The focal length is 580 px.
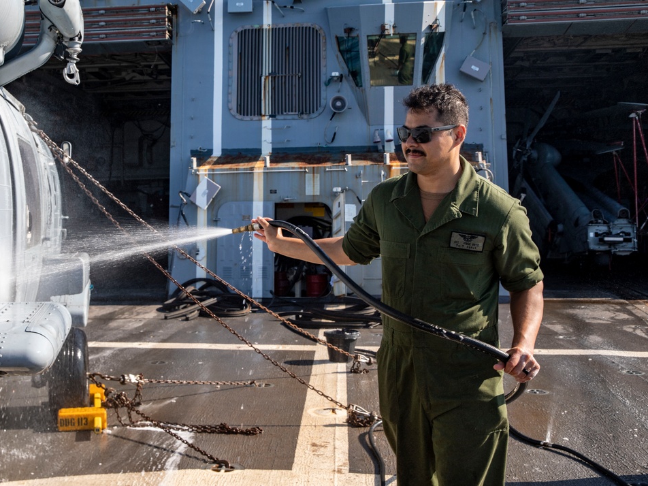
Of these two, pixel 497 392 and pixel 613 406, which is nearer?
pixel 497 392

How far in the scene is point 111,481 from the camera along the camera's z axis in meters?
3.50

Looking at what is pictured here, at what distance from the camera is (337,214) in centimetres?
1026

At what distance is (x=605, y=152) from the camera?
565 inches

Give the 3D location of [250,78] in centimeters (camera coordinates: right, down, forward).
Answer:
(-148, -330, 1164)

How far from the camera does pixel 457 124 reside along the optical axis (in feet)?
7.97

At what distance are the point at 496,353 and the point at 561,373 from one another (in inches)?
163

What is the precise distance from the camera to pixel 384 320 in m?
2.69

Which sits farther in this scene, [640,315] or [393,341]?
[640,315]

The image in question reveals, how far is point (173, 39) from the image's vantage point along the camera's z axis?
11.7m

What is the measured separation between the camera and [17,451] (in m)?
3.91

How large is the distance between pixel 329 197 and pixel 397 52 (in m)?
3.14

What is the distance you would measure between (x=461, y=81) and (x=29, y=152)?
8.83 meters

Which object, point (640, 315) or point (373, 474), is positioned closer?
point (373, 474)

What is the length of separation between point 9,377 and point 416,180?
4497 millimetres

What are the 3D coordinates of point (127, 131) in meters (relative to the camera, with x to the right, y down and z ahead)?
(-6.28, -3.56, 18.56)

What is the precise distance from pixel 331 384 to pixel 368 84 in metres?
7.10

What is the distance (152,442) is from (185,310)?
17.3 feet

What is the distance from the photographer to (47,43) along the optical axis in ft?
16.0

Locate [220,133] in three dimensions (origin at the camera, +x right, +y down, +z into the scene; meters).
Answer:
(-2.05, -2.17, 11.55)

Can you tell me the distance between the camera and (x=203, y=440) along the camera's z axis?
416 cm

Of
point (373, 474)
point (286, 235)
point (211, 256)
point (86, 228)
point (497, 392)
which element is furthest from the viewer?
point (86, 228)

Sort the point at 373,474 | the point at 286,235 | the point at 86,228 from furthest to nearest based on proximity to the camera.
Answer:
the point at 86,228, the point at 286,235, the point at 373,474
